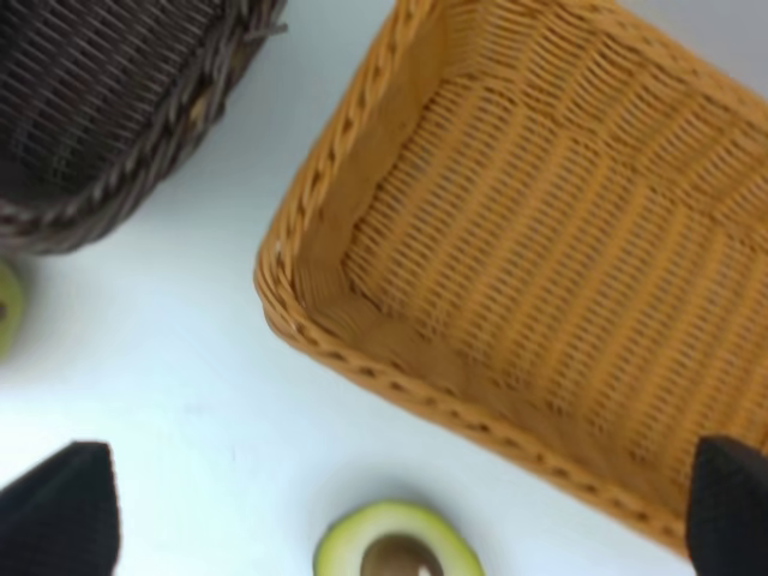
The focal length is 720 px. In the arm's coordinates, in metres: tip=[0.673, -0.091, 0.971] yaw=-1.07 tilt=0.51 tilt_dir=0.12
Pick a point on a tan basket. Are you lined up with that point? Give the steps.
Tan basket: pixel (359, 348)
Spot straight below the gripper: (293, 394)
Offset right in the image ≈ 0.020 m
Offset up in the image ≈ 0.021 m
Image right, in the arm's axes = (cos(yaw), sin(yaw)) = (cos(-1.07), sin(-1.07)) = (0.480, -0.877)
Image up, in the arm's axes = (-sin(yaw), cos(yaw)) = (0.877, 0.480)
Move = offset right · image right + offset up · image up = 0.020 · (0.480, -0.877) + 0.021 · (0.877, 0.480) = (0.028, -0.007) m
New position = tip + move = (0.673, -0.091) + (0.028, -0.007) = (0.701, -0.098) m
Length of the move = √(0.028² + (-0.007)²) = 0.029 m
Lined up (within 0.02 m)? 0.029 ≥ 0.02, so no
